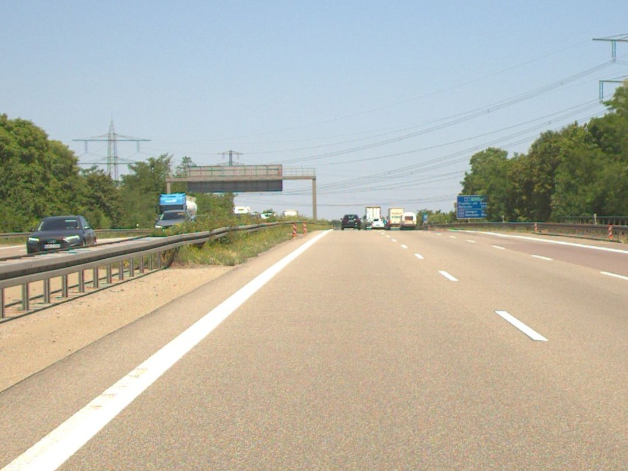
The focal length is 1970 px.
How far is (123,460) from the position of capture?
1166 centimetres

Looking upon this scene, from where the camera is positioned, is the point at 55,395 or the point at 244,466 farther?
the point at 55,395

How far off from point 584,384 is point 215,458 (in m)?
5.63

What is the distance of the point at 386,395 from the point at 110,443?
348 cm

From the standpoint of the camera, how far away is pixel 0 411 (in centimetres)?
1446

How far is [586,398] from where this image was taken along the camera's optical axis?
50.8 feet

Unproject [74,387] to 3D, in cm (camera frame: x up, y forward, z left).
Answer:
(-124, 1635, 197)

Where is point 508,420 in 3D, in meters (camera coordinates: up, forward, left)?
(-1.30, 13.84, -1.37)

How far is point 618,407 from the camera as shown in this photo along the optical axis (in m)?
14.8

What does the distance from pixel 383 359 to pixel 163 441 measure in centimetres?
674

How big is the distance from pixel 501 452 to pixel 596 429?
141 cm

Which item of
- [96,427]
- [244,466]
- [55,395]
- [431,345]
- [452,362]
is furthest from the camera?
[431,345]

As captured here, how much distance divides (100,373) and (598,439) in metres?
6.14

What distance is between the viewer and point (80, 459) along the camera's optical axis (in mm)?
11747

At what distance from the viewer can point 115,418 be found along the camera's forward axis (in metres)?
13.9

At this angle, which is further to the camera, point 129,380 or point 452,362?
point 452,362

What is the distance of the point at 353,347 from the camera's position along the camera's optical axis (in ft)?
67.3

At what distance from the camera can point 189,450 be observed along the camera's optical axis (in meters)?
12.1

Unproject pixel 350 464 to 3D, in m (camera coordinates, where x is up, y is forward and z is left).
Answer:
(-1.33, 11.52, -0.21)

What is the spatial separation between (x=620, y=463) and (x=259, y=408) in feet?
12.8

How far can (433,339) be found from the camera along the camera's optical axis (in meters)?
21.7

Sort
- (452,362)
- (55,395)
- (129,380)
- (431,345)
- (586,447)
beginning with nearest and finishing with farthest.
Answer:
(586,447) → (55,395) → (129,380) → (452,362) → (431,345)

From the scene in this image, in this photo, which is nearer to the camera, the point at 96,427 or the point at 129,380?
the point at 96,427
